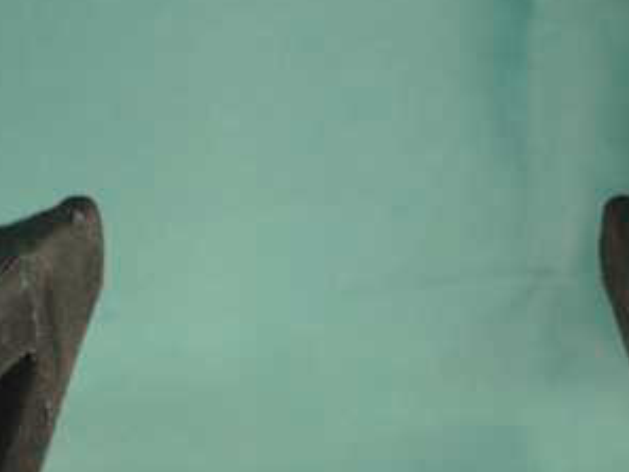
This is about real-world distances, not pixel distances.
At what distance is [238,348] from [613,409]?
0.133 meters

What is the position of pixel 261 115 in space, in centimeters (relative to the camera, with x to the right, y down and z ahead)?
(-1.6, -3.6, 40.1)

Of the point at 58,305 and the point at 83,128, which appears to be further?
the point at 83,128

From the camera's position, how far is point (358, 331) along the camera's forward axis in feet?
1.468

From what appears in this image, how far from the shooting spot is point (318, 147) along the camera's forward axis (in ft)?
1.340

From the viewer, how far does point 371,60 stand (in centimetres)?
39.4

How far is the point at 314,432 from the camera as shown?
0.471m

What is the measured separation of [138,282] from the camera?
0.433 meters

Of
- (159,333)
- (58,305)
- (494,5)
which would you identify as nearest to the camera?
(58,305)

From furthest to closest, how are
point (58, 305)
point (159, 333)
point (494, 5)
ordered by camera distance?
point (159, 333), point (494, 5), point (58, 305)

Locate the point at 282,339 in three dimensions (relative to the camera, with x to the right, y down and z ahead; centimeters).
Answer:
(-1.0, 3.4, 44.8)

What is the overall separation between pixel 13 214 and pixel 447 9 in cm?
14.7

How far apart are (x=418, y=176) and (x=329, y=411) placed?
0.097m

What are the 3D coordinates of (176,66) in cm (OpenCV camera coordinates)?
(-4.0, -4.9, 39.2)

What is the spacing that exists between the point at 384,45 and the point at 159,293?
0.111 metres

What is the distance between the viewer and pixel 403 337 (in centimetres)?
45.0

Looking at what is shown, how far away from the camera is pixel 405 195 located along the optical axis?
41.9 centimetres

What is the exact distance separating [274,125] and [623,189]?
0.369ft

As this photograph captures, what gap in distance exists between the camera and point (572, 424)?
1.557 feet

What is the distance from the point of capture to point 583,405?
0.470 m

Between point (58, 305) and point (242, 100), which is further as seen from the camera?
point (242, 100)

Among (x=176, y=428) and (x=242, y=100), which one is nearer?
(x=242, y=100)

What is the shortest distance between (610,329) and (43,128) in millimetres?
198
